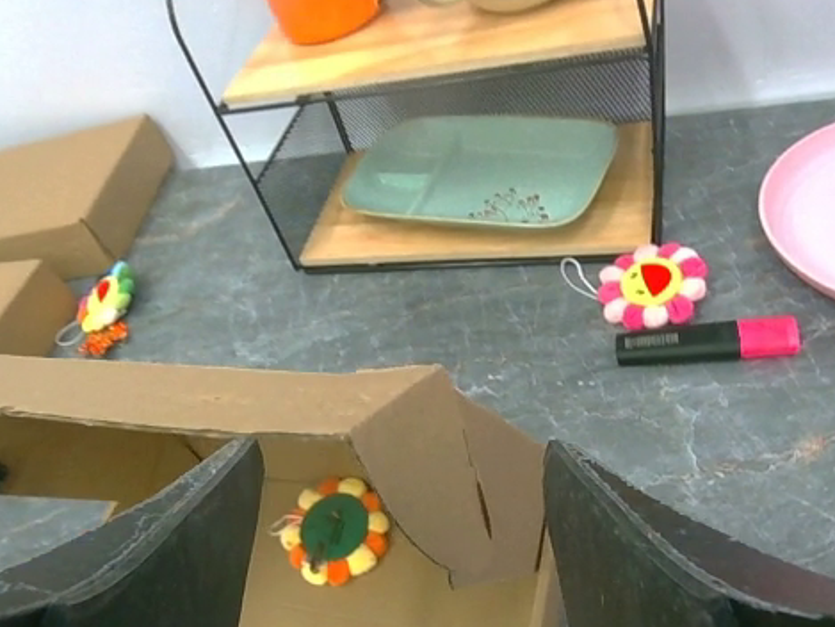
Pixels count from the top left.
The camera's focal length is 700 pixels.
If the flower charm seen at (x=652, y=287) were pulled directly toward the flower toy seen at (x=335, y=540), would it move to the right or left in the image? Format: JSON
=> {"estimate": "left"}
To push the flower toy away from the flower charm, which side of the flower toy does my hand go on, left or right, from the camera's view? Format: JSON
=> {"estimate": "right"}
